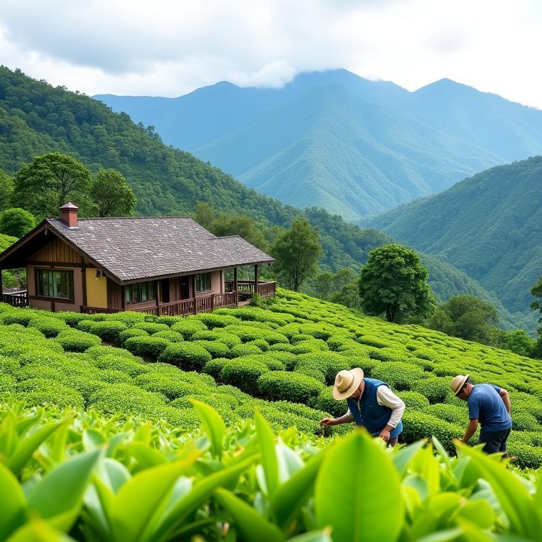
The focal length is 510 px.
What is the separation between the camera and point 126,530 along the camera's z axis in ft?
3.94

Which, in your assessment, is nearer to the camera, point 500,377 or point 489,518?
point 489,518

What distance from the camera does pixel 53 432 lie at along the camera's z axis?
188 cm

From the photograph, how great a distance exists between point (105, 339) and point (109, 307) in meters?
3.69

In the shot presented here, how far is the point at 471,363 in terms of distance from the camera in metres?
19.3

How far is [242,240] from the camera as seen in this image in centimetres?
3137

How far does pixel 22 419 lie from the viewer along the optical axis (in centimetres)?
231

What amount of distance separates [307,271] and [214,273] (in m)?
20.0

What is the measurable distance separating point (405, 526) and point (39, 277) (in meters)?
23.1

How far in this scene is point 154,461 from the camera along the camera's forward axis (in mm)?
1666

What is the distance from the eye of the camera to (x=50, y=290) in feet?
71.7

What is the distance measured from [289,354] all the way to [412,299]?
21.2 meters

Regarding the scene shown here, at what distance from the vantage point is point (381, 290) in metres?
35.0

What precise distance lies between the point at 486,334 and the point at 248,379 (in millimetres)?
39766

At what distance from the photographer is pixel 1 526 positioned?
114 cm

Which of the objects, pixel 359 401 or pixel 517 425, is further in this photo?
pixel 517 425

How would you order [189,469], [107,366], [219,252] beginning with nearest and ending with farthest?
[189,469] < [107,366] < [219,252]

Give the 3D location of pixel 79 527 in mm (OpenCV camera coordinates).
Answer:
(-538, 723, 1425)

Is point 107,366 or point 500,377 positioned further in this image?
point 500,377

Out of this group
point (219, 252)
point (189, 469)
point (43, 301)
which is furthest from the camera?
point (219, 252)

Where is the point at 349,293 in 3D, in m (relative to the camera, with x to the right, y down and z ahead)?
(8.08, 2.39, 52.77)

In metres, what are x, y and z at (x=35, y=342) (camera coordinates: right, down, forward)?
(-6.09, 1.88, 13.49)

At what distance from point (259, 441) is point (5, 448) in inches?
34.5
